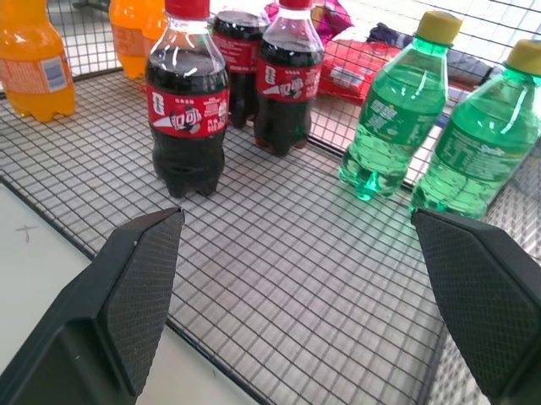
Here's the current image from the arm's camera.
What depth does the camera see the cola bottles @ 188,105 at?
Options: 23.5 centimetres | 12.3 centimetres
23.5 centimetres
Depth check: is pixel 46,239 in front of pixel 392,180 from the camera's point of view?
Options: No | Yes
Yes
Pixel 294,207 and pixel 188,268: which is further from the camera?
Options: pixel 188,268 | pixel 294,207
pixel 294,207
Where along the depth axis is pixel 59,170, counting from the camera?
Options: 29.7 centimetres | 55.4 centimetres
29.7 centimetres
What's the camera's distance to pixel 435,24?
Options: 44.5 centimetres | 11.8 centimetres | 22.9 centimetres | 6.1 centimetres
22.9 centimetres
Less than 20 centimetres between the lens and pixel 34,204?
Options: No | Yes
No
